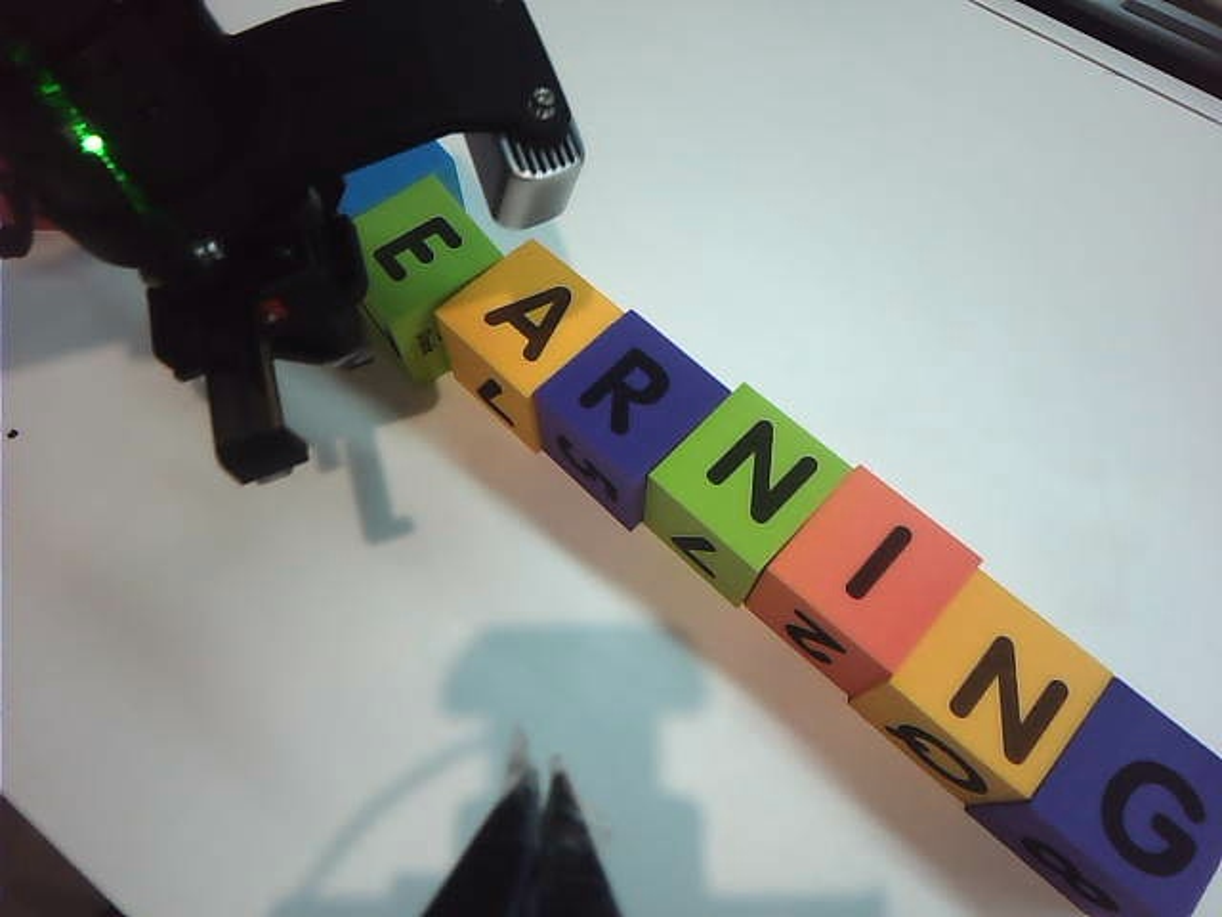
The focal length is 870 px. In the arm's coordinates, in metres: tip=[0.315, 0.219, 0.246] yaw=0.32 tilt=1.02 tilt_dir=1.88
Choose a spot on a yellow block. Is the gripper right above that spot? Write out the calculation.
Yellow block: pixel (527, 314)
Going straight down, the gripper lands at: (580, 860)
Gap right in the picture ≈ -0.026 m
Gap up in the picture ≈ 0.179 m
Picture right, in the arm's axes = (cos(yaw), sin(yaw)) = (cos(0.32), sin(0.32)) = (0.949, 0.315)
Picture up, in the arm's axes = (-sin(yaw), cos(yaw)) = (-0.315, 0.949)
Move = gap right · picture right + gap up · picture up = -0.026 · (0.949, 0.315) + 0.179 · (-0.315, 0.949) = (-0.081, 0.162) m
New position = tip + move = (0.315, 0.219) + (-0.081, 0.162) = (0.234, 0.381) m
Distance to move = √((-0.081)² + 0.162²) = 0.181 m
Lined up (within 0.02 m)? 0.181 ≥ 0.02, so no
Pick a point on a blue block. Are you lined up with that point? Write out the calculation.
Blue block: pixel (631, 396)
Going straight down, the gripper lands at: (580, 860)
Gap right in the picture ≈ 0.013 m
Gap up in the picture ≈ 0.146 m
Picture right, in the arm's axes = (cos(yaw), sin(yaw)) = (cos(0.32), sin(0.32)) = (0.949, 0.315)
Picture up, in the arm's axes = (-sin(yaw), cos(yaw)) = (-0.315, 0.949)
Move = gap right · picture right + gap up · picture up = 0.013 · (0.949, 0.315) + 0.146 · (-0.315, 0.949) = (-0.034, 0.143) m
New position = tip + move = (0.315, 0.219) + (-0.034, 0.143) = (0.281, 0.362) m
Distance to move = √((-0.034)² + 0.143²) = 0.147 m
Lined up (within 0.02 m)? 0.147 ≥ 0.02, so no
